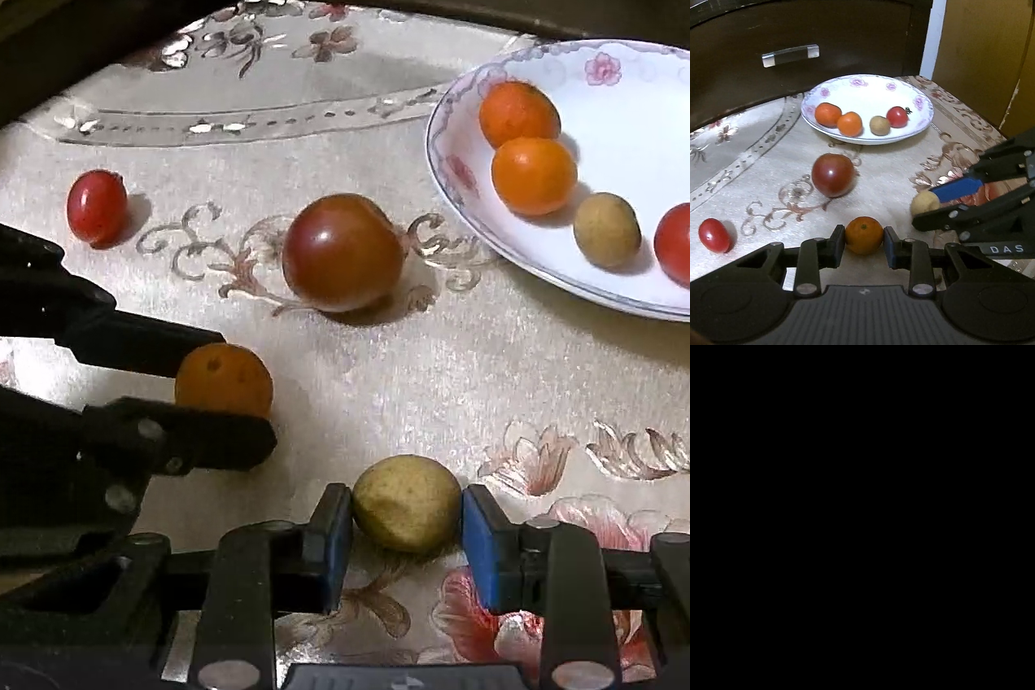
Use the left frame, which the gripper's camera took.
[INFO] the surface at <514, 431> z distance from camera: 179 mm.
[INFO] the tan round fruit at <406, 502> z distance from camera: 133 mm.
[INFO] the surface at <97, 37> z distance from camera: 377 mm.
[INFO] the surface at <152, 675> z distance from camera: 55 mm.
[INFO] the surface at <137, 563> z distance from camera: 81 mm.
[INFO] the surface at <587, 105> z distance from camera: 256 mm.
